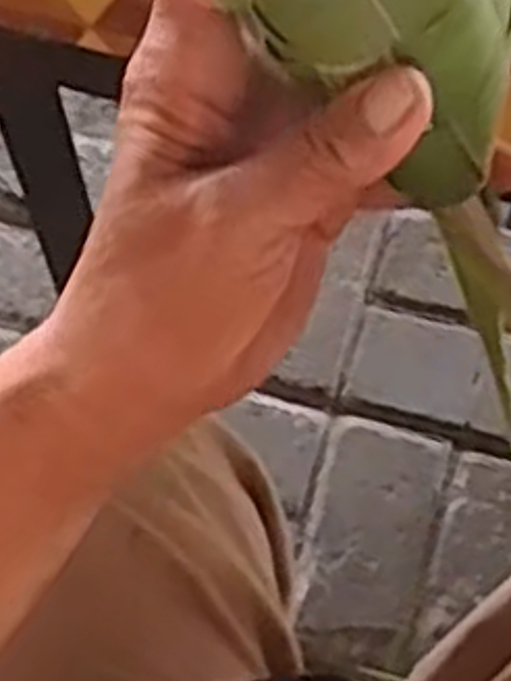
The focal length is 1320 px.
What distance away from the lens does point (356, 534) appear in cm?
112.3

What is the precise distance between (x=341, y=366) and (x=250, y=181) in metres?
0.92

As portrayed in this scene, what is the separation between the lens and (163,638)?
57.6 cm

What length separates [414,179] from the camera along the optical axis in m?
0.31

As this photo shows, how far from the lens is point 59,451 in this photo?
308mm

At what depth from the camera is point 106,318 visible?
29.3 cm

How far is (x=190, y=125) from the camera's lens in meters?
0.29

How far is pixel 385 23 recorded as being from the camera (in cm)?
27.0

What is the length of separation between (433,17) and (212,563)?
0.37 m

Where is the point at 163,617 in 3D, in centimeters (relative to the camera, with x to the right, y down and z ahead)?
(-4.0, 12.0, 57.7)

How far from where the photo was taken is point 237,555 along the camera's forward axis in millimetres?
608

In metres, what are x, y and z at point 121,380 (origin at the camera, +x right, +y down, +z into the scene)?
(-0.030, 0.009, 0.297)

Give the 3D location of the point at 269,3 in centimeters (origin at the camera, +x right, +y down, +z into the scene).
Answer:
(0.3, -7.1, 27.6)

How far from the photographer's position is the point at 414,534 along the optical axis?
3.697 feet

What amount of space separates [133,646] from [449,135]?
1.123 feet
